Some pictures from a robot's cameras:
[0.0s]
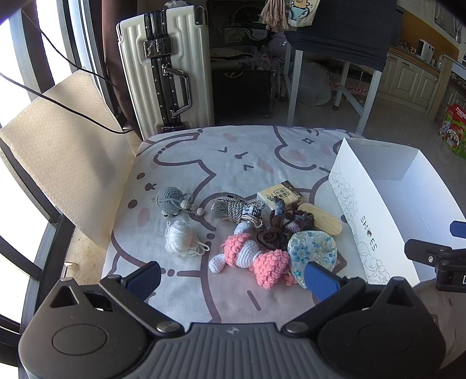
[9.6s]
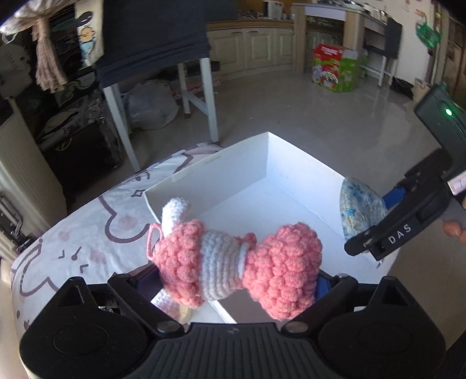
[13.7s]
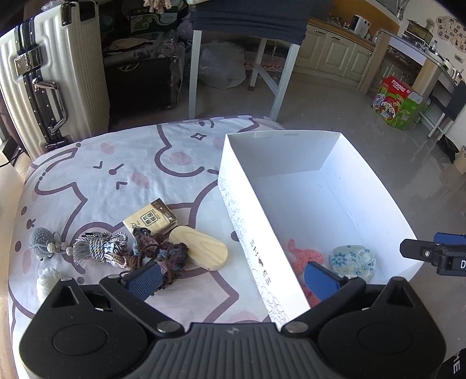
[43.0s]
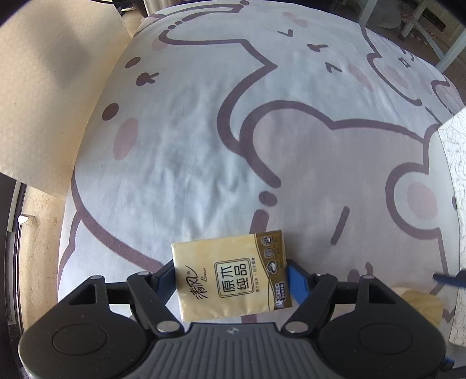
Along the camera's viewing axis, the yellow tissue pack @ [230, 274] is 12.6 centimeters out.
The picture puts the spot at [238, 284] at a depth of 12.5 centimeters.
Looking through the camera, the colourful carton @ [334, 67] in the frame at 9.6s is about 118.2 centimeters away.
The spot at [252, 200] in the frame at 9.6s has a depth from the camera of 43.6 centimeters.
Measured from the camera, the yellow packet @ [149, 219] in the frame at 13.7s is 31.8 centimeters away.
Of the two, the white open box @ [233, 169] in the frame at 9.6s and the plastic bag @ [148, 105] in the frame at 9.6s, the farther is the plastic bag.
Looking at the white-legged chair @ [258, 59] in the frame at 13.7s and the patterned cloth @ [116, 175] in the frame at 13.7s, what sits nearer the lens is the patterned cloth.
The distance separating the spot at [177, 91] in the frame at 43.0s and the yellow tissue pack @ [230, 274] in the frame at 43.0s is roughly 18.6 centimeters.
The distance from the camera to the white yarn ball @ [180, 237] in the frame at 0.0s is 31.9 centimeters.
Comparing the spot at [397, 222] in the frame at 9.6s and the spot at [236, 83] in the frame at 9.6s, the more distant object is the spot at [236, 83] in the frame at 9.6s.
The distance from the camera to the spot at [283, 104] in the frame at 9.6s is 113.1 centimeters.
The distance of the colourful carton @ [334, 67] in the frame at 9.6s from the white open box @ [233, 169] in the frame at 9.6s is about 144.3 centimeters.
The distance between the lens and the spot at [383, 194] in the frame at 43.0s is 17.0 centimeters.
